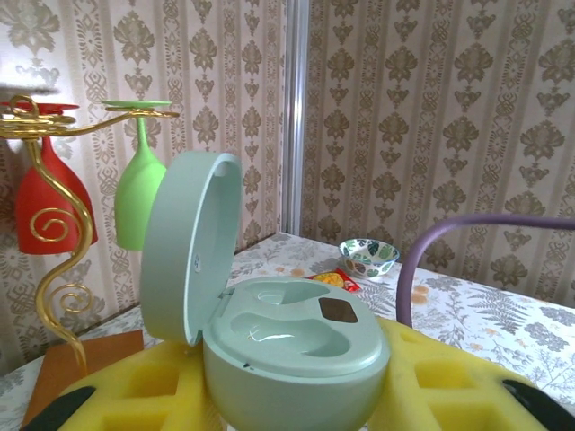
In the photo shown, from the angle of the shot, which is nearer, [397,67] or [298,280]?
[298,280]

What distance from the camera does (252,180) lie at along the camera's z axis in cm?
84.4

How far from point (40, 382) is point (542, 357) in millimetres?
677

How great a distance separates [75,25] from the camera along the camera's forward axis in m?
0.458

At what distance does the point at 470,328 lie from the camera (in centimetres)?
57.5

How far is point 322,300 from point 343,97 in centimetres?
81.2

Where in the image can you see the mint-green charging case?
(296, 350)

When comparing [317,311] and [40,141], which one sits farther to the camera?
[40,141]

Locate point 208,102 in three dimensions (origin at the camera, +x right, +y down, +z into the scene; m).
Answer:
(-0.159, -0.220, 0.678)

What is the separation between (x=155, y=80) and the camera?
0.572 meters

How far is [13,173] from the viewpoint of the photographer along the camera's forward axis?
0.430m

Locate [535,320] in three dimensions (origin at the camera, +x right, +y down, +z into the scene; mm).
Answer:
(423, 180, 599)

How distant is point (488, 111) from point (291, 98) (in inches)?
17.38

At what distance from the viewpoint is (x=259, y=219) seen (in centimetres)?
89.8

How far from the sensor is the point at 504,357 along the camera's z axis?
50.9cm

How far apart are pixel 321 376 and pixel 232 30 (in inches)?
29.75

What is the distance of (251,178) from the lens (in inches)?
32.91

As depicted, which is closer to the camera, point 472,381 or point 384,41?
point 472,381
